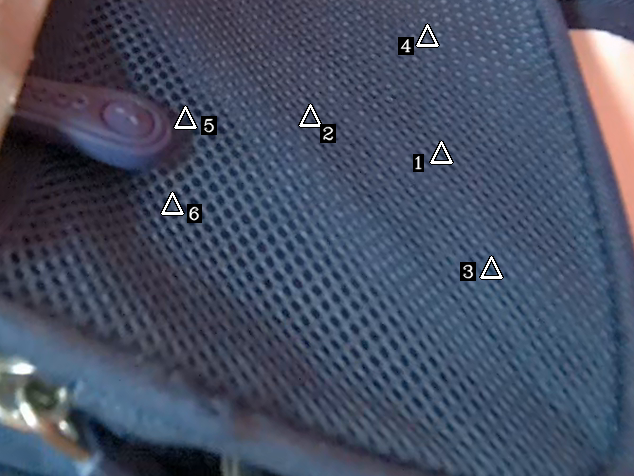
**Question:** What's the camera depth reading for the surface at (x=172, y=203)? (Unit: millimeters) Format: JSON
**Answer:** {"value_mm": 105}

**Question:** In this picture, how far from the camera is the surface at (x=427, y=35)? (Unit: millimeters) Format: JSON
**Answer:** {"value_mm": 147}

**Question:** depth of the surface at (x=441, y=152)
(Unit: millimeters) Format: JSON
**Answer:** {"value_mm": 133}

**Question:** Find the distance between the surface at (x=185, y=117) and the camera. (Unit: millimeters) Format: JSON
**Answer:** {"value_mm": 113}

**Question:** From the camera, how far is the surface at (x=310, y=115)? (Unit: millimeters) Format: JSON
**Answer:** {"value_mm": 124}

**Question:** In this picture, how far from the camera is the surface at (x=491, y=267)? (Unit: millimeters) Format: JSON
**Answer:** {"value_mm": 128}

